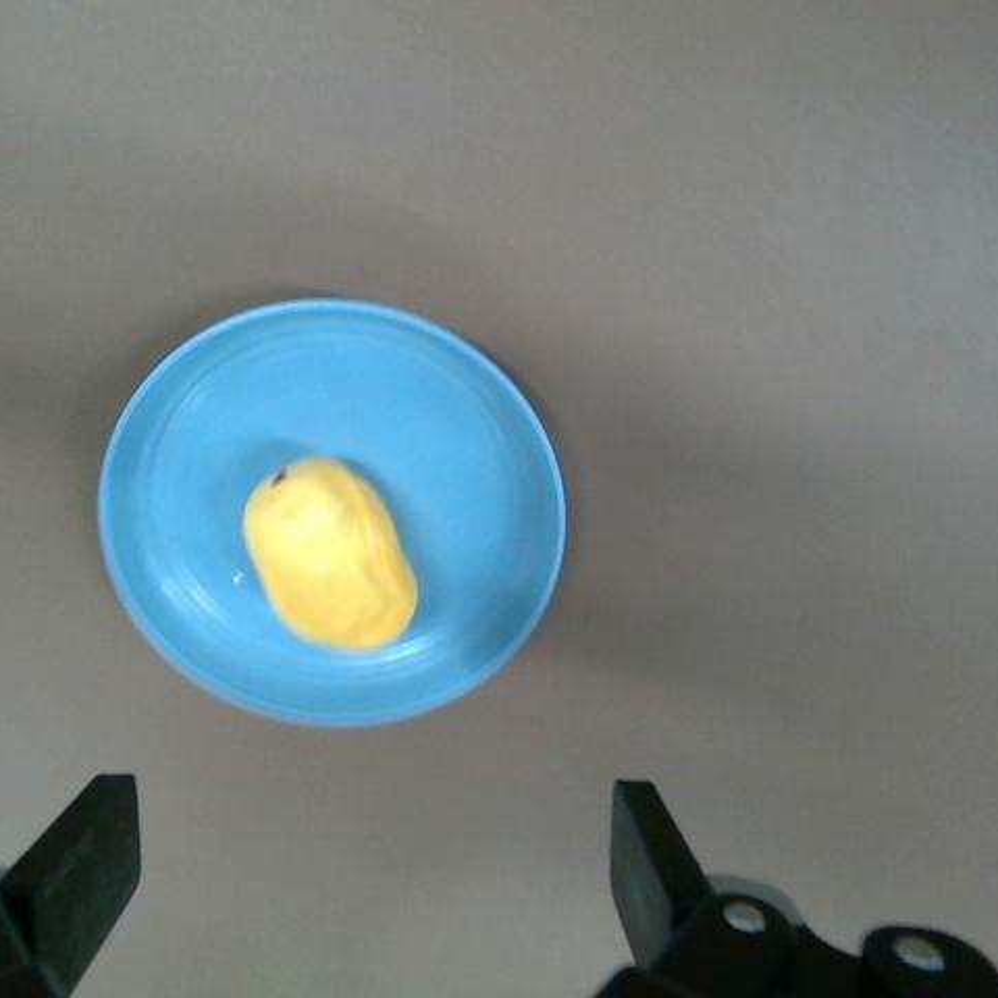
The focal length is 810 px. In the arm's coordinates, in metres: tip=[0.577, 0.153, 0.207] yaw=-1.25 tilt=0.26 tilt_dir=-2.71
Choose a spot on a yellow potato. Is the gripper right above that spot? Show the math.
Yellow potato: pixel (317, 524)
Where the gripper would land: (391, 473)
Offset right in the picture ~ -0.028 m
Offset up in the picture ~ -0.006 m
Picture right, in the arm's axes = (cos(yaw), sin(yaw)) = (cos(-1.25), sin(-1.25)) = (0.315, -0.949)
Picture up, in the arm's axes = (-sin(yaw), cos(yaw)) = (0.949, 0.315)
Move = offset right * picture right + offset up * picture up = -0.028 * (0.315, -0.949) + (-0.006) * (0.949, 0.315) = (-0.015, 0.025) m
Target = tip + move = (0.577, 0.153) + (-0.015, 0.025) = (0.562, 0.178) m
Distance to move = sqrt((-0.015)**2 + 0.025**2) = 0.029 m
Lined up (within 0.02 m)? 0.029 >= 0.02, so no
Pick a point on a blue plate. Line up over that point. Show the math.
Blue plate: pixel (358, 383)
Where the gripper would land: (391, 473)
Offset right in the picture ~ -0.013 m
Offset up in the picture ~ 0.040 m
Picture right, in the arm's axes = (cos(yaw), sin(yaw)) = (cos(-1.25), sin(-1.25)) = (0.315, -0.949)
Picture up, in the arm's axes = (-sin(yaw), cos(yaw)) = (0.949, 0.315)
Move = offset right * picture right + offset up * picture up = -0.013 * (0.315, -0.949) + 0.040 * (0.949, 0.315) = (0.034, 0.025) m
Target = tip + move = (0.577, 0.153) + (0.034, 0.025) = (0.611, 0.178) m
Distance to move = sqrt(0.034**2 + 0.025**2) = 0.042 m
Lined up before moving (within 0.02 m)? 0.042 >= 0.02, so no
